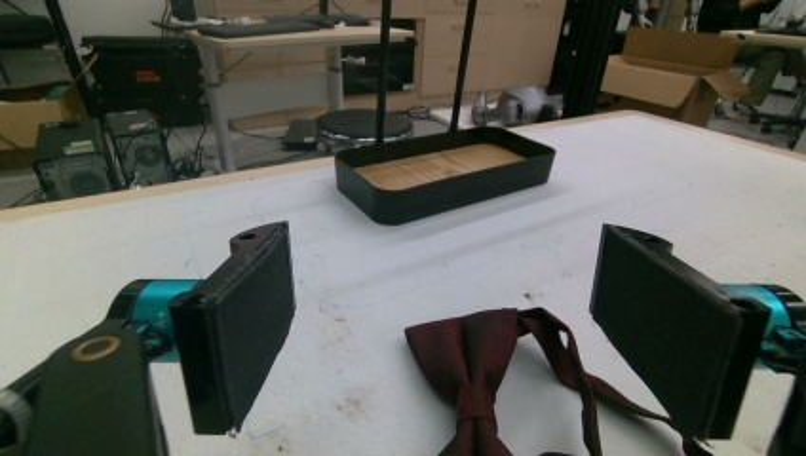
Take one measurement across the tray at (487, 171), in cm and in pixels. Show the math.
Physical span ≈ 20.0 cm
Opposite edges: (342, 192), (554, 155)
Span in pixels = √((554 - 342)² + (192 - 155)²) = 215 px
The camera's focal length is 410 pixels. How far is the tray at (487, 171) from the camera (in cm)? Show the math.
Depth = focal length · physical span / span in pixels = 410 · 20.0 / 215 = 38.1 cm
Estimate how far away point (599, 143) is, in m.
0.519
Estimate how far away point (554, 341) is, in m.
0.200
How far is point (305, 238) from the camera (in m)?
0.300
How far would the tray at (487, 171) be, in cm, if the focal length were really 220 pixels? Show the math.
Depth = focal length · physical span / span in pixels = 220 · 20.0 / 215 = 20.5 cm
